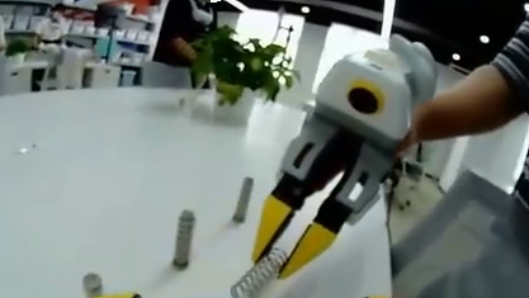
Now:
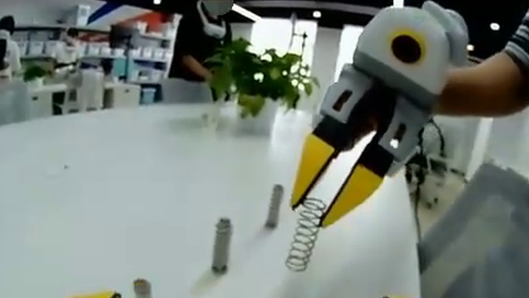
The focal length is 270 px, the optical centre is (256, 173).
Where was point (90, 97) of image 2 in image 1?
[70, 75]
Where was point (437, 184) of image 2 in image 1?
[410, 187]
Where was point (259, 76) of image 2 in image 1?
[240, 65]
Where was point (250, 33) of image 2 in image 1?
[236, 22]
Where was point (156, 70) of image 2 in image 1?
[139, 53]
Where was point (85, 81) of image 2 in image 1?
[66, 60]
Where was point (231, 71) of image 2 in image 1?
[212, 59]
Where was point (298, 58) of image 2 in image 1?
[282, 50]
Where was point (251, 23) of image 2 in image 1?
[238, 13]
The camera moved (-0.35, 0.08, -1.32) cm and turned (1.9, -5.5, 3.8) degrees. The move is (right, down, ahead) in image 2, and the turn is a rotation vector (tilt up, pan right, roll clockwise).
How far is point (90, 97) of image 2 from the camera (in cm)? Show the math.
Match in image 1: (70, 75)
Lens distortion: too large to triangulate
Estimated depth ≈ 223.4 cm
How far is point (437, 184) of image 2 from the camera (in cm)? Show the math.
Match in image 1: (410, 187)
Lens distortion: too large to triangulate
Estimated depth ≈ 316.5 cm
